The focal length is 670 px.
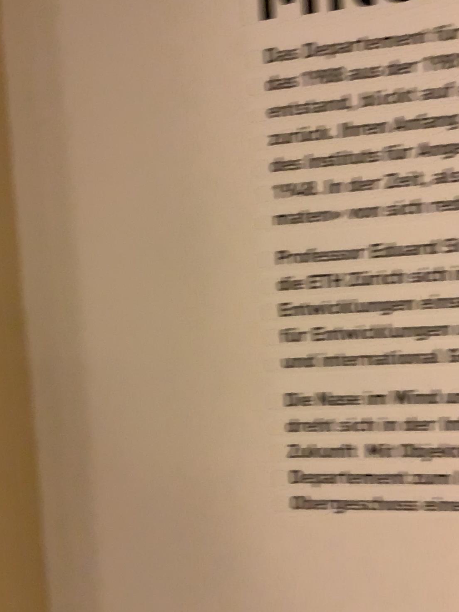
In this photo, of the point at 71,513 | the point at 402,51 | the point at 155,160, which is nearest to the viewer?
the point at 402,51

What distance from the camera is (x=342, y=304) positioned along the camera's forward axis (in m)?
0.83

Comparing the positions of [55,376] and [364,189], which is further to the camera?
[55,376]

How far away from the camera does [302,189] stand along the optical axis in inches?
32.1

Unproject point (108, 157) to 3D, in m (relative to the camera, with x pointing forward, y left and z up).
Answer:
(0.87, 0.16, 0.19)

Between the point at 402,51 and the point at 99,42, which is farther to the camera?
the point at 99,42

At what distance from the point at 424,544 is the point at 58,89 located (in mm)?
736

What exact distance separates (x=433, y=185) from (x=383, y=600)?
20.1 inches

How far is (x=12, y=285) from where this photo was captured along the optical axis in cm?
87

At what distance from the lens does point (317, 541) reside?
839 millimetres

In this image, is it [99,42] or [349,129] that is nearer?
[349,129]

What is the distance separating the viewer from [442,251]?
2.62 feet

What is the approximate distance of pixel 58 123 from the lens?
88cm

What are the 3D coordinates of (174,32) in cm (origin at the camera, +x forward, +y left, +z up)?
(84, 7, 34)

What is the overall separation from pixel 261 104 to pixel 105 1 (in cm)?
24

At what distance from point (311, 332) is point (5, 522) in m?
0.44

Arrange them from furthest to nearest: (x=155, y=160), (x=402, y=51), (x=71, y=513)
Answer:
1. (x=71, y=513)
2. (x=155, y=160)
3. (x=402, y=51)

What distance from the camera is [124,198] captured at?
87 cm

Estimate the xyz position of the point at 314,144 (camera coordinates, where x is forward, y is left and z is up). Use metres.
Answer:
(0.81, -0.10, 0.20)

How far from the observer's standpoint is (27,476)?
89 centimetres

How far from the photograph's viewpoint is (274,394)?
842 mm

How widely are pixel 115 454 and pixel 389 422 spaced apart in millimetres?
360

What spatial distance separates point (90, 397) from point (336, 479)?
34cm
